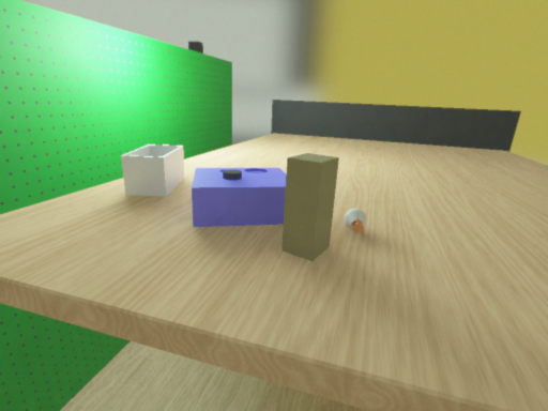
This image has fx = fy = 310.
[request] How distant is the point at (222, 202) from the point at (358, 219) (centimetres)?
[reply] 17.3 centimetres
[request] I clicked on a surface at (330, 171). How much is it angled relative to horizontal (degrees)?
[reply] 90°
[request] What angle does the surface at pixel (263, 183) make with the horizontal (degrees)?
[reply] 2°
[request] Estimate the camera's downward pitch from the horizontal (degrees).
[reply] 19°
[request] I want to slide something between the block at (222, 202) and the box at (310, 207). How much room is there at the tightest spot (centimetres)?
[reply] 4.7 centimetres
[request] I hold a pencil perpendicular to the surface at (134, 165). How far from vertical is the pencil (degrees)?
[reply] 90°
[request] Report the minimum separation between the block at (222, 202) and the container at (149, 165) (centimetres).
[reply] 5.2 centimetres
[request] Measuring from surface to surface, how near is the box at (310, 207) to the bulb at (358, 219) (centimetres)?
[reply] 4.2 centimetres
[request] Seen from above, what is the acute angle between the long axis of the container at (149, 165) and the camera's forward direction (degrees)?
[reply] 2°
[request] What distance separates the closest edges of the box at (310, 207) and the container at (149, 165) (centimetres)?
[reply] 25.6 centimetres
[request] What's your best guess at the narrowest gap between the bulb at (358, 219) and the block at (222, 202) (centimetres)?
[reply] 6.3 centimetres
